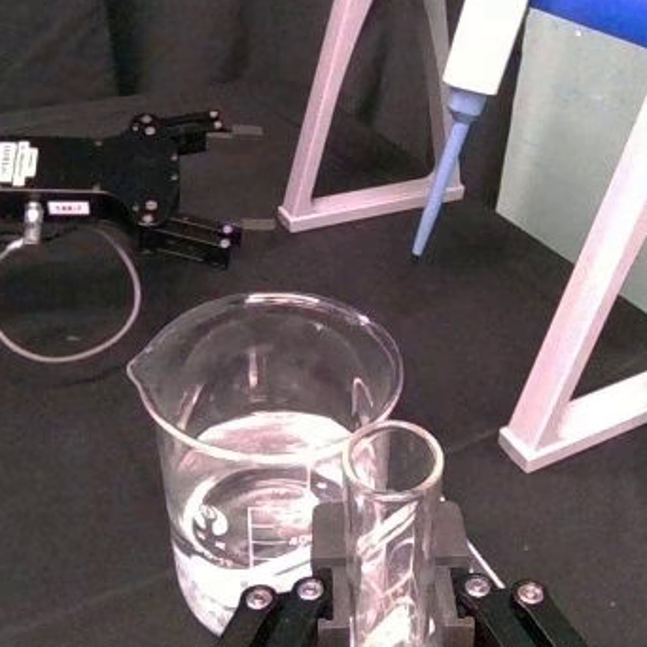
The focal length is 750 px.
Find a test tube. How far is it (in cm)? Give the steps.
Position in the image: (388, 524)
Endpoints: (349, 548), (430, 548)
Apparent size = 430 - 349 = 81 px
Actual size ~ 1.5 cm
Distance = focal length * actual size / apparent size = 750 * 1.5 / 81 = 13.9 cm
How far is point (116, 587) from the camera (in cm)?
32.3
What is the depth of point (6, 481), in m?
0.37
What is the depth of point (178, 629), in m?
0.31
